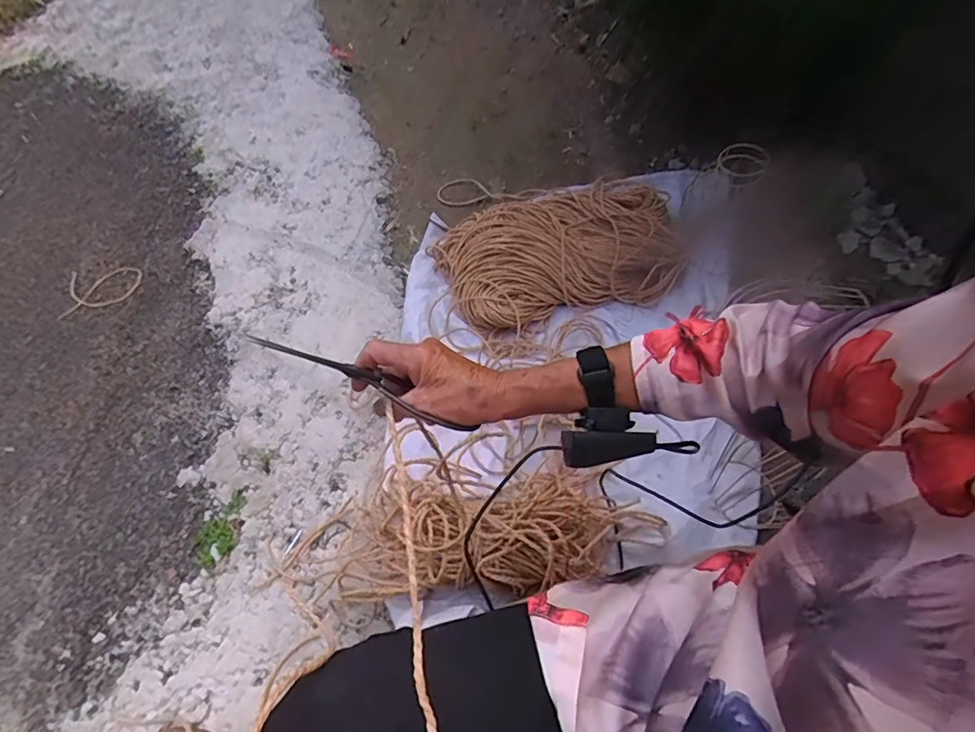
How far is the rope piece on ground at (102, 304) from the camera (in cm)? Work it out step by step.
Opposite edges: (57, 318), (142, 271)
Actual span ≈ 23.4 cm
Apparent span = √((142 - 57)² + (318 - 271)²) = 97 px
Focal length ≈ 500 px
Distance from the camera = focal length · actual span / apparent span = 500 · 23.4 / 97 = 120.6 cm
